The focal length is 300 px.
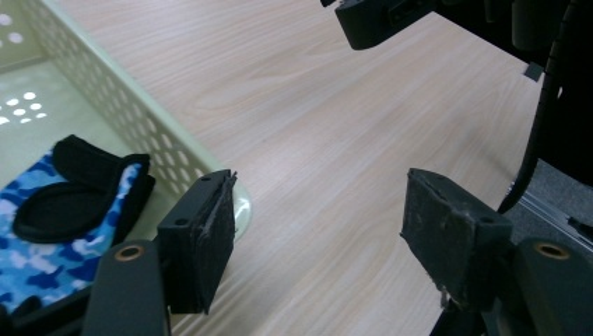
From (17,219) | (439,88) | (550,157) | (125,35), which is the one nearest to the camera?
(17,219)

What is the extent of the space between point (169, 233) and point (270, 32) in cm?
35.8

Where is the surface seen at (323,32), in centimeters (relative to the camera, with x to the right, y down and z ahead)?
(3.6, -17.8, 39.8)

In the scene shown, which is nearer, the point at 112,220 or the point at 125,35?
the point at 112,220

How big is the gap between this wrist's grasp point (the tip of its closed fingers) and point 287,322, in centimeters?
11.8

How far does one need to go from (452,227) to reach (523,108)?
1.330ft

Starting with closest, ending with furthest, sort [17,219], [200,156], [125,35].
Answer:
[200,156]
[17,219]
[125,35]

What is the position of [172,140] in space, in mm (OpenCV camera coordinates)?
(-66, -15, 162)

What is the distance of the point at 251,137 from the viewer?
0.889ft

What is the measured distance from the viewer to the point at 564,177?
1461 millimetres

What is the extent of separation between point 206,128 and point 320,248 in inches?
5.63

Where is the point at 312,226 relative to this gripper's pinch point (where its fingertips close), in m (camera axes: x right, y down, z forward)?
(0.003, 0.036, 0.118)

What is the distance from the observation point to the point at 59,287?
0.509ft

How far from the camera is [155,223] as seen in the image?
208mm

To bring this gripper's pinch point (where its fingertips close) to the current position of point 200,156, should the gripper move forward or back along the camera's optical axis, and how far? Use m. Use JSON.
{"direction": "forward", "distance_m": 0.037}

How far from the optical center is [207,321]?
18.1 centimetres

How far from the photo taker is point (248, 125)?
0.28 m

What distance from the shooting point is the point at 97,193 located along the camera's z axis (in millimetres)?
192

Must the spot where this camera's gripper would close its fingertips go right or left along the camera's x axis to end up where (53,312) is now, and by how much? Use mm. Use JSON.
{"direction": "left", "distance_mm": 59}

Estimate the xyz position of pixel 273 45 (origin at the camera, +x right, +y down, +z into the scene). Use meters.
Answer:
(-0.028, -0.146, 0.361)

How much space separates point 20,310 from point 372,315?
0.19m

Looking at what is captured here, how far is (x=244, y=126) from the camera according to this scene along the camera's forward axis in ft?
0.91

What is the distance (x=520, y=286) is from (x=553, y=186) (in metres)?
1.77

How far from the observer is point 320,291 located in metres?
0.20

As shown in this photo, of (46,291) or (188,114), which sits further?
(188,114)

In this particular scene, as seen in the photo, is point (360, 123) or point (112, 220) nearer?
point (112, 220)

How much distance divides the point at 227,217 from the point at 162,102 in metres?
0.23
